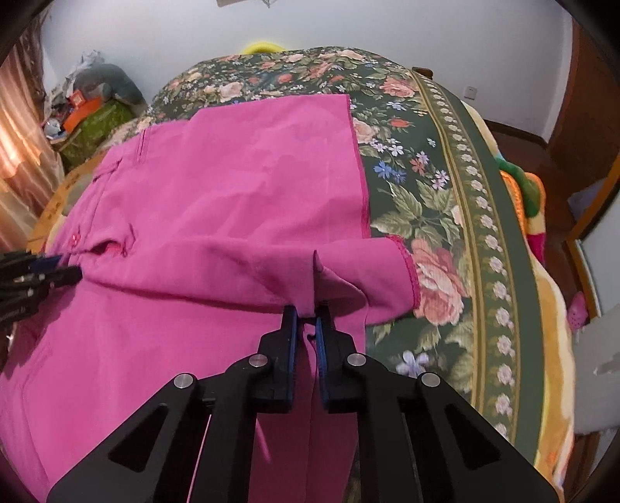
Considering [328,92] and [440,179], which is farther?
[328,92]

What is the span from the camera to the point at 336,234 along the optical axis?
14.2 cm

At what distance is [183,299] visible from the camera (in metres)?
0.121

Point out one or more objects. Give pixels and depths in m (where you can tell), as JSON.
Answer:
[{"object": "pants", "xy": [233, 186], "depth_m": 0.165}, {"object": "plush toy", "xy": [105, 81]}, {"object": "leg hem", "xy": [411, 267]}]

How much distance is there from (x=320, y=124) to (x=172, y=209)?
0.145 metres

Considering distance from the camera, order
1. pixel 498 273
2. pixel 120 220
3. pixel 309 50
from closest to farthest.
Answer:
1. pixel 498 273
2. pixel 120 220
3. pixel 309 50

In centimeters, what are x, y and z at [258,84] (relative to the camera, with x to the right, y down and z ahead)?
(-8.8, -34.0, 38.0)

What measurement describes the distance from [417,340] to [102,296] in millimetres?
212

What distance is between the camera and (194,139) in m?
0.200

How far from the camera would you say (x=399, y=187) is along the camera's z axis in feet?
0.545

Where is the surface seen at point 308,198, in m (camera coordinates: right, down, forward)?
(0.003, -0.037, 0.151)

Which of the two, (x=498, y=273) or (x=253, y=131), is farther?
(x=253, y=131)

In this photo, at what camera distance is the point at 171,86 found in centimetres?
45.3

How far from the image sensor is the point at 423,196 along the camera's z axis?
0.529 feet

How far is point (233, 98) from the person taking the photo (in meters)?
0.392

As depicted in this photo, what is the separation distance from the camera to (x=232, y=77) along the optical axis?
0.414m

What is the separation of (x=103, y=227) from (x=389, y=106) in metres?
0.327

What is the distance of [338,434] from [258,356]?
0.183ft
